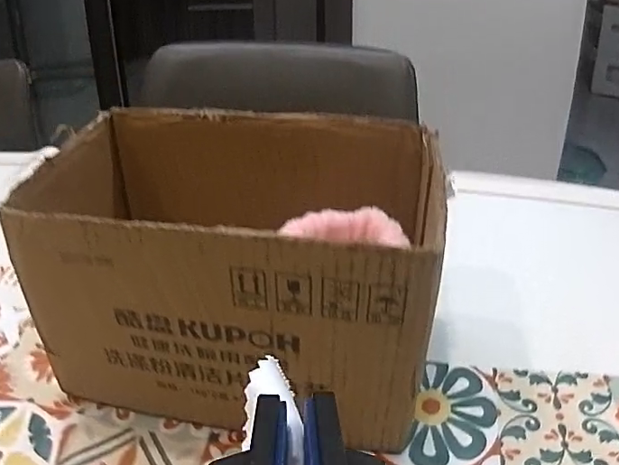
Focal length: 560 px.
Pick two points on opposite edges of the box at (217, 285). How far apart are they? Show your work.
True size ~ 20.4 cm
Edge pixels: (206, 426), (231, 111)
Size in pixels = sqrt((231 - 206)**2 + (426 - 111)**2) = 316 px
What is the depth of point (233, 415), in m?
0.322
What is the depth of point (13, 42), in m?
1.574
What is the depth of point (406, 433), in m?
0.305
